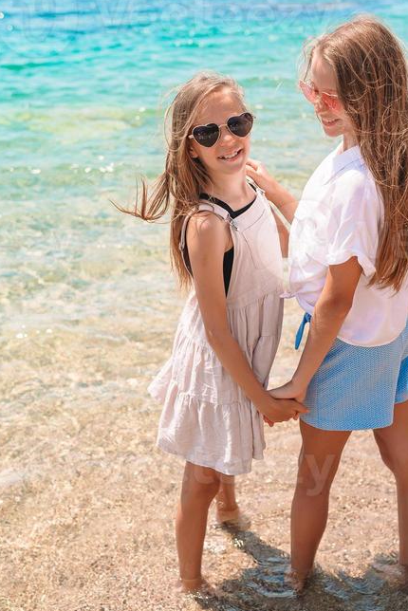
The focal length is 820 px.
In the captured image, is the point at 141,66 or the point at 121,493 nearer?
the point at 121,493

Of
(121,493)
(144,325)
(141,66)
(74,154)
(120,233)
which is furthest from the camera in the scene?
(141,66)

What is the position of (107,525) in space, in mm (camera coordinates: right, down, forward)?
(-390, 888, 3392)

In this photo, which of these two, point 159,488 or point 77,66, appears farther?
point 77,66

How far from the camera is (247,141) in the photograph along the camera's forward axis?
8.45 ft

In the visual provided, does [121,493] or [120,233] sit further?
[120,233]

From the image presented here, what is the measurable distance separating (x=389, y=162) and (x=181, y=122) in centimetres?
67

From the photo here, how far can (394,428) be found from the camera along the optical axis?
2836mm

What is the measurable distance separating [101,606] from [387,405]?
4.07 feet

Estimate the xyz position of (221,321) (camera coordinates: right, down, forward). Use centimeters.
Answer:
(5, 5, 255)

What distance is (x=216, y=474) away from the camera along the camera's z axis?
286cm

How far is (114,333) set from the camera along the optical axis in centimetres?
484

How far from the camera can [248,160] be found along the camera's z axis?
2.81 metres

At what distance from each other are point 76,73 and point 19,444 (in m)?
11.0

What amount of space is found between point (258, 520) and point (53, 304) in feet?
7.63

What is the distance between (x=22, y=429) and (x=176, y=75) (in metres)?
10.4

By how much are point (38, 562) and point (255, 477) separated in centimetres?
100

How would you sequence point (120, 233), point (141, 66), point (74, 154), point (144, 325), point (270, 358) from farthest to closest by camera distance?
point (141, 66), point (74, 154), point (120, 233), point (144, 325), point (270, 358)

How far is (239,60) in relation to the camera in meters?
14.7

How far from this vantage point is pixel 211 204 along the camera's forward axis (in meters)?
2.54

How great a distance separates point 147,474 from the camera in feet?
12.1

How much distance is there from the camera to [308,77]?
8.04 ft

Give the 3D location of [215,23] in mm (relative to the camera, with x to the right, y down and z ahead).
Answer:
(308, -7379, 21053)
